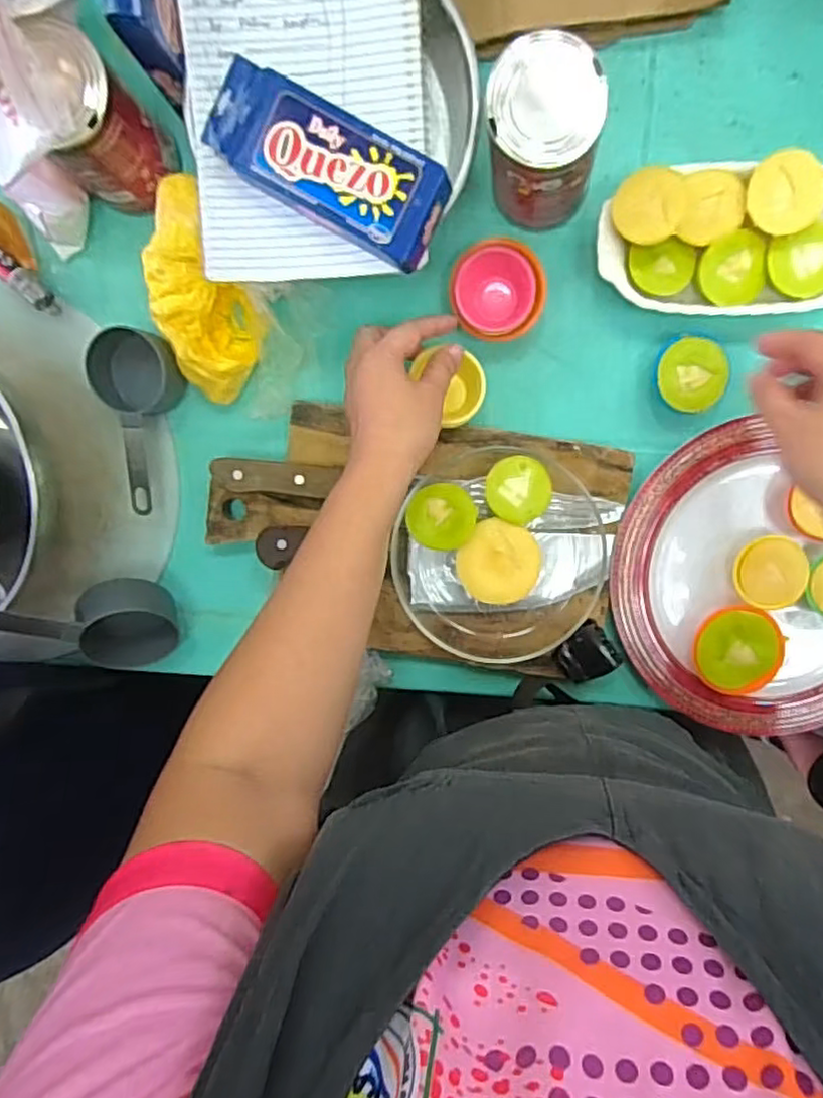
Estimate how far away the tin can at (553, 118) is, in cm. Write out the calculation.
Endpoints: (546, 29), (546, 230)
Physical size ≈ 13.2 cm
Size in pixels = 230 - 29 = 201 px
Focal length ≈ 650 px
Distance from the camera = focal length × physical size / size in pixels = 650 × 13.2 / 201 = 42.7 cm
